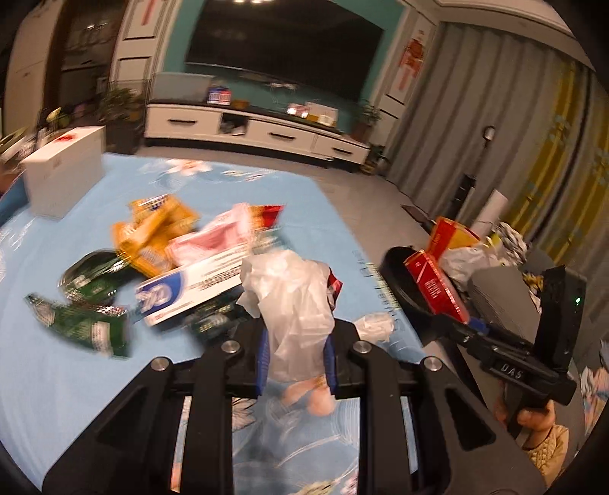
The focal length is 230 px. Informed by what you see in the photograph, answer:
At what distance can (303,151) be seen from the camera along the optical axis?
1960 mm

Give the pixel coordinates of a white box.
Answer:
[63, 171]

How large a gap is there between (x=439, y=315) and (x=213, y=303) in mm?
215

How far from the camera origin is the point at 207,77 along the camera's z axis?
4.416 ft

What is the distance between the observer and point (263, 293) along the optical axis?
0.349 feet

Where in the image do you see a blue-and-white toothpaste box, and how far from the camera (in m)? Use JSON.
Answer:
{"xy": [190, 286], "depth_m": 0.220}

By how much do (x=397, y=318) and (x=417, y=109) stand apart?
2725 millimetres

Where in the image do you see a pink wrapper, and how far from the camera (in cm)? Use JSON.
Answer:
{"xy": [225, 232], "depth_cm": 28.3}

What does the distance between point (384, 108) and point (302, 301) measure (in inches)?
107.23

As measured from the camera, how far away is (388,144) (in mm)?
2457

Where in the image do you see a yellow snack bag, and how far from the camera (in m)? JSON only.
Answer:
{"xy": [156, 232], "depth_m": 0.254}

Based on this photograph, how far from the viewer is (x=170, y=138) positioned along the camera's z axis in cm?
150.1

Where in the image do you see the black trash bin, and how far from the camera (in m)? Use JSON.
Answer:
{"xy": [404, 278], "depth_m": 0.533}

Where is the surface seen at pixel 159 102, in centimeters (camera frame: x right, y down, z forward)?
(-102.4, -107.2, 130.0)

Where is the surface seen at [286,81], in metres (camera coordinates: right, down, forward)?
(-0.082, -1.441, 1.698)

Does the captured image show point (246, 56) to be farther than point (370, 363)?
Yes

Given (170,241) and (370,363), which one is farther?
(170,241)

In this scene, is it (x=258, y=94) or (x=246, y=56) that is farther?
(x=258, y=94)

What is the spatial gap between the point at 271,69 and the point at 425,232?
6.290ft

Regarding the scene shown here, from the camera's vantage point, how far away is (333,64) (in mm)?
1663

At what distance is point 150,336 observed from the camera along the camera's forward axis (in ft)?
0.664

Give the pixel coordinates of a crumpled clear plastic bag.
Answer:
[293, 301]

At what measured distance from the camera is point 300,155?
202.4 cm
